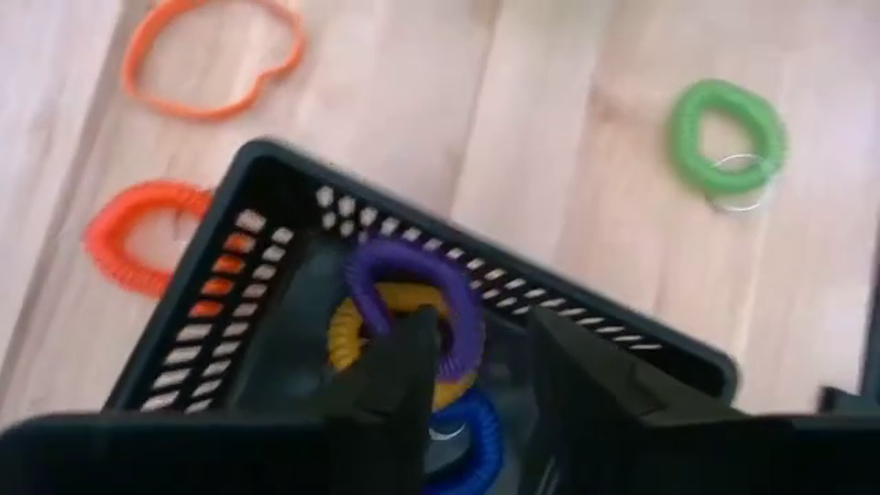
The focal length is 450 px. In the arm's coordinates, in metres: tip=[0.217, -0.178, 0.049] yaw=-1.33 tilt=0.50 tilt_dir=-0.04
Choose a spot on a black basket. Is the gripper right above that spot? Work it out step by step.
Black basket: pixel (480, 261)
Where the gripper would land: (463, 325)
Offset right in the image ≈ 0.004 m
Offset up in the image ≈ 0.019 m
Image right, in the arm's axes = (cos(yaw), sin(yaw)) = (cos(-1.33), sin(-1.33)) = (0.238, -0.971)
Image up, in the arm's axes = (-sin(yaw), cos(yaw)) = (0.971, 0.238)
Move = offset right × image right + offset up × image up = 0.004 × (0.238, -0.971) + 0.019 × (0.971, 0.238) = (0.019, 0.001) m
Goal = tip + move = (0.217, -0.178) + (0.019, 0.001) = (0.236, -0.177) m
Distance to move = √(0.019² + 0.001²) = 0.019 m
Lined up (within 0.02 m)? 0.019 < 0.02, so yes
